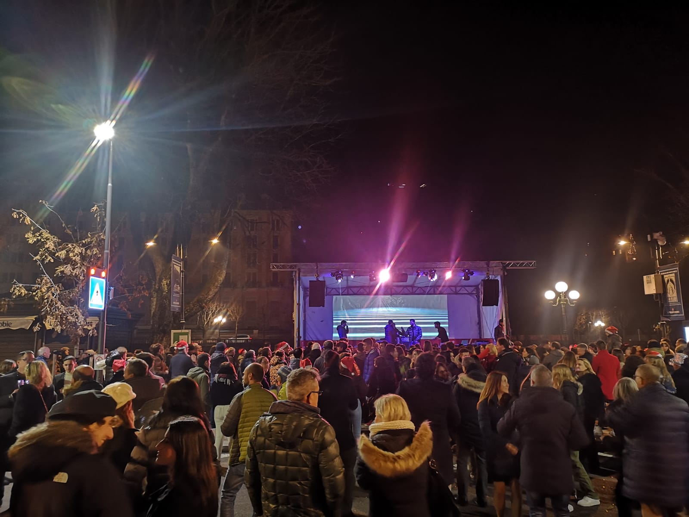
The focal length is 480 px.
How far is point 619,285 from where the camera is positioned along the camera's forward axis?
35812mm

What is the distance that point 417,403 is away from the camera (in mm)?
5359

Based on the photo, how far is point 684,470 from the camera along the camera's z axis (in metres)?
4.01

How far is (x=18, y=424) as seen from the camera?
18.4 feet

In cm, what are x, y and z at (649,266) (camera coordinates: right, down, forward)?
(2211, 58, 3453)

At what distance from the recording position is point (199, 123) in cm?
1748

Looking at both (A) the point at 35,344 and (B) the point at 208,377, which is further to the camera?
(A) the point at 35,344

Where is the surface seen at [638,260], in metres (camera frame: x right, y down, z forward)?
(21.50, 0.17, 34.81)

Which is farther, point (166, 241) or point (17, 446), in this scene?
point (166, 241)

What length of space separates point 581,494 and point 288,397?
4.84 meters

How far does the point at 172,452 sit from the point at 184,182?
16.5 meters

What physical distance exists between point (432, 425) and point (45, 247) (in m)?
14.4

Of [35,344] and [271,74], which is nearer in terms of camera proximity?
[271,74]

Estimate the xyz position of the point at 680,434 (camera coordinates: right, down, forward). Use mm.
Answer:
(2873, 1504, 4074)

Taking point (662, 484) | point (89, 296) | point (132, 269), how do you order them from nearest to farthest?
1. point (662, 484)
2. point (89, 296)
3. point (132, 269)

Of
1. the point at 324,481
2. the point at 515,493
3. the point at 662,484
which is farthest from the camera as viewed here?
the point at 515,493

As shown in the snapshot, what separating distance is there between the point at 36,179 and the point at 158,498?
18998mm

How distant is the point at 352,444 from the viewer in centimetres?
540

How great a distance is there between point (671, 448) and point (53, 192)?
65.2ft

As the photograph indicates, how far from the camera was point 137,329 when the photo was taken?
53.6 m

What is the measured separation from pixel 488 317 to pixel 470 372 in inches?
721

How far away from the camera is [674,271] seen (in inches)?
720

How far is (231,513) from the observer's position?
4.71 m
